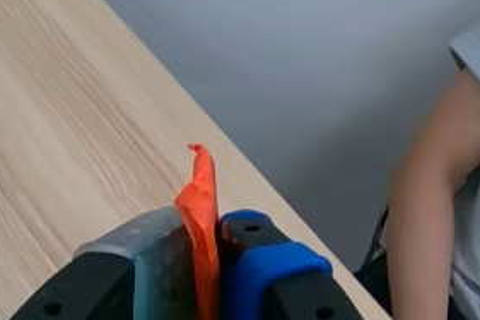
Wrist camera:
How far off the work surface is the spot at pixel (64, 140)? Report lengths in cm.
Its height is 0.0cm.
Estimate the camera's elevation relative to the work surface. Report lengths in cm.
The camera is at 41.3cm.
